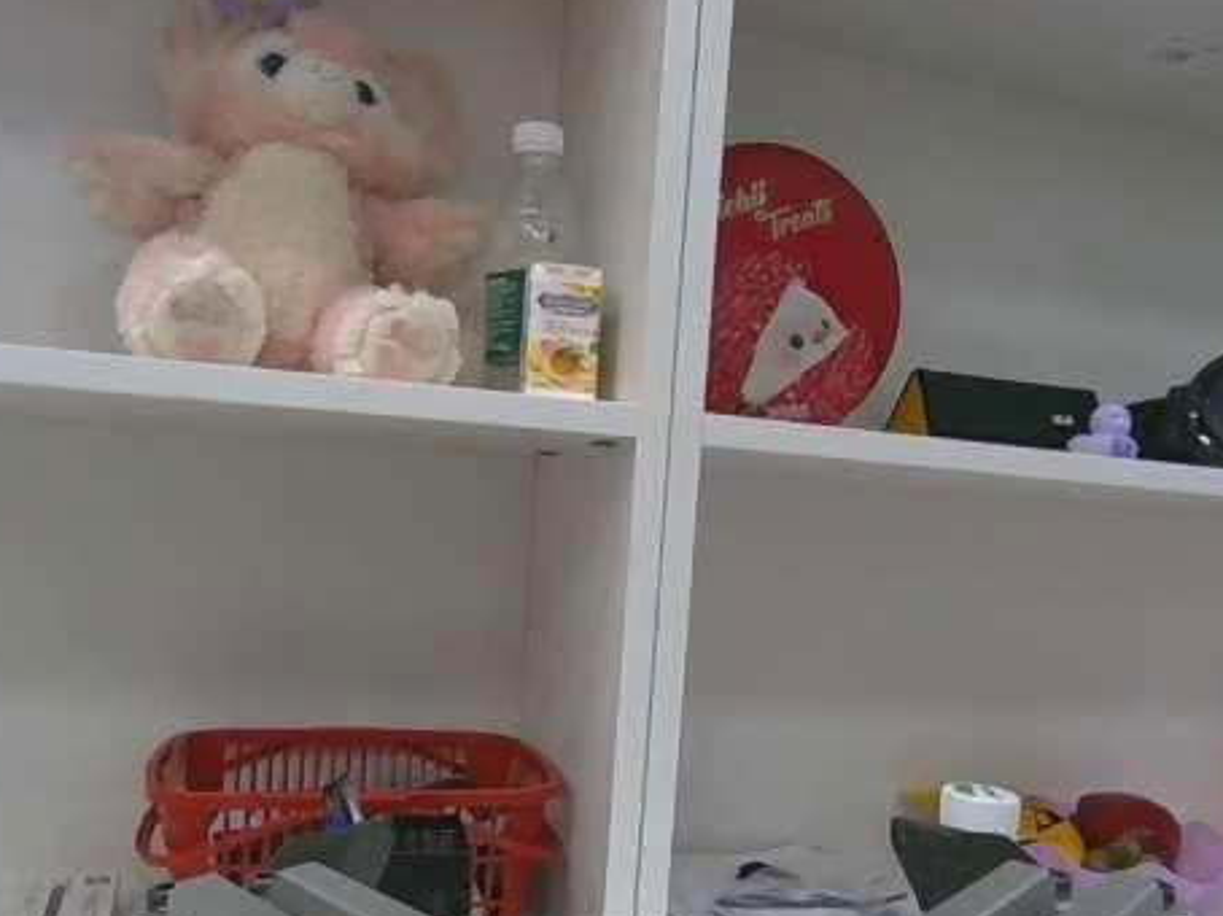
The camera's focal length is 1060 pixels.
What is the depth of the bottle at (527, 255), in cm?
66.7
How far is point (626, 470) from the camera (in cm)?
58.9
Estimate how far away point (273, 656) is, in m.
0.751
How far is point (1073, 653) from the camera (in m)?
0.951
